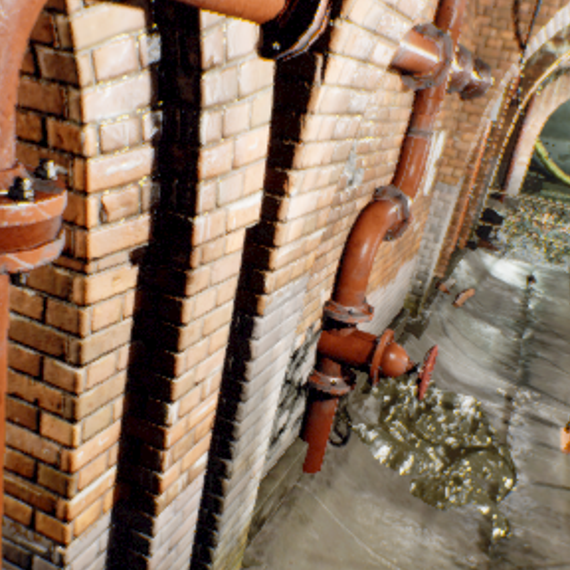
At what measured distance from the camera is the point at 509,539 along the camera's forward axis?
15.8ft

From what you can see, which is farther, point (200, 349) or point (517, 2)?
point (517, 2)

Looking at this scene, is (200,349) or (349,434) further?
(349,434)

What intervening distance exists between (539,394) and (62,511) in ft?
21.9

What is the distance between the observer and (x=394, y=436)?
5185mm

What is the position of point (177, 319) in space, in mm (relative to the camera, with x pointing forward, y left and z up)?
(1991, 340, -115)

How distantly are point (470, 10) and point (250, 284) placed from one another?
441cm

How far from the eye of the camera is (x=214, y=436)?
2.55 meters

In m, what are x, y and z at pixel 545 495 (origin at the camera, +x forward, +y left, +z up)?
(5.47, -2.28, -1.86)

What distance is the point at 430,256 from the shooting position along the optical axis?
709 cm

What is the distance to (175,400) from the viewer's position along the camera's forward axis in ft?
6.84

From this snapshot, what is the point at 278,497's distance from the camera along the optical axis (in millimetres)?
3914

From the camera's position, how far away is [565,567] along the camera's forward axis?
4630mm

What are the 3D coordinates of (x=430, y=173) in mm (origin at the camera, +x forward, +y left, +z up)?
(6272, -1426, 1078)

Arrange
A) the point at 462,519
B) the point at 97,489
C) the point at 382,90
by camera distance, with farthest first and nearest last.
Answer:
the point at 462,519, the point at 382,90, the point at 97,489

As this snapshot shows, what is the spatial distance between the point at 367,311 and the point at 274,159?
206 cm

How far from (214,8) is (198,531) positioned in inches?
82.6

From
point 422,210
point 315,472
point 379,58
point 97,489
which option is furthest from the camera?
point 422,210

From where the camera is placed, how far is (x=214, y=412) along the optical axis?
2454 mm

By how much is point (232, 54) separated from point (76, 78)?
1.50 feet

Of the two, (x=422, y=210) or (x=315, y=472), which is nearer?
(x=315, y=472)

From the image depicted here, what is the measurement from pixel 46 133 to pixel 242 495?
74.0 inches

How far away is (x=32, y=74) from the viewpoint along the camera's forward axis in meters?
1.51
